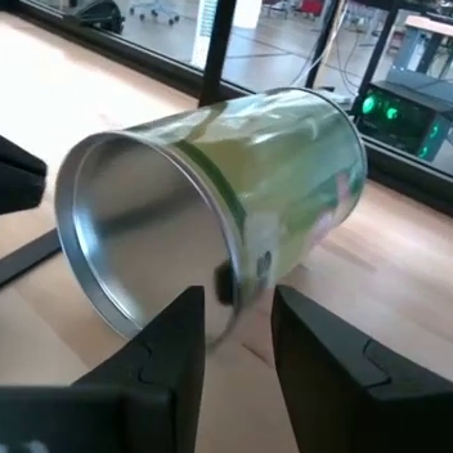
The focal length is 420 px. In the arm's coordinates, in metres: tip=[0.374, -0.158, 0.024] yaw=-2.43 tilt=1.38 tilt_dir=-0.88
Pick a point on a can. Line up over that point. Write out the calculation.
Can: at (196, 179)
Spot straight below the gripper: (240, 305)
Offset right in the image: about -0.016 m
Offset up in the image: about 0.006 m
Image right, in the arm's axes = (cos(yaw), sin(yaw)) = (cos(-2.43), sin(-2.43)) = (-0.757, -0.653)
Image up, in the arm's axes = (-sin(yaw), cos(yaw)) = (0.653, -0.757)
Move = offset right * image right + offset up * image up = -0.016 * (-0.757, -0.653) + 0.006 * (0.653, -0.757) = (0.016, 0.006) m
Goal = tip + move = (0.374, -0.158) + (0.016, 0.006) = (0.390, -0.152) m
Distance to move = sqrt(0.016^2 + 0.006^2) = 0.017 m
Lined up to begin with (within 0.02 m)? 0.017 < 0.02, so yes
